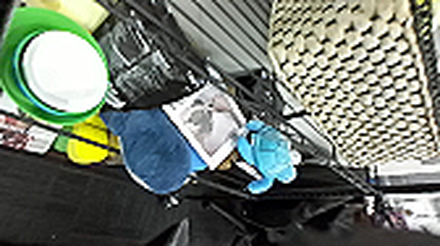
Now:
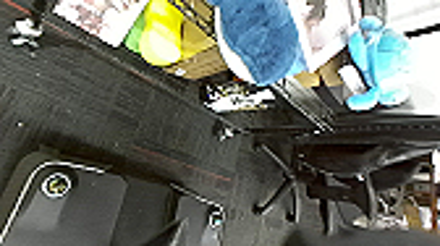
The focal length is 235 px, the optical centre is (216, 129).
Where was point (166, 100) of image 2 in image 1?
[106, 181]
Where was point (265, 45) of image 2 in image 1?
[159, 168]
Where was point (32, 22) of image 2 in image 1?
out of view
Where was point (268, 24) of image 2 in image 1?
[159, 151]
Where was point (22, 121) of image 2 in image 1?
out of view
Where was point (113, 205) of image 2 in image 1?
out of view
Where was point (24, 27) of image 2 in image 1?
out of view
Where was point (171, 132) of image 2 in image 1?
[114, 210]
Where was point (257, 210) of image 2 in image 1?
out of view
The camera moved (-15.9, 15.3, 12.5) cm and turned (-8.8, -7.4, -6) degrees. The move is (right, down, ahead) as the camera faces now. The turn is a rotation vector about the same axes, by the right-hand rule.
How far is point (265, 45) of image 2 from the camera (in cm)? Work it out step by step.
Match in image 1: (159, 168)
Lens distortion: small
Without the rotation = (159, 168) rotated by (8.8, 7.4, 6) degrees = (189, 127)
Disparity in y = 127 - 45 = 82 px
Pixels from centre = 127 - 129 = -2 px
Depth = (focal length * move down - pixels from centre * move ahead) / disparity = (235 * 15.3 - (-2) * 12.5) / 82 = (3595.5 - (-25)) / 82 = 3620.5 / 82 = 44.2 cm
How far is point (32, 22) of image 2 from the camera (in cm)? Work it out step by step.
Match in image 1: out of view, so can't triangulate
Depth: about 69.3 cm
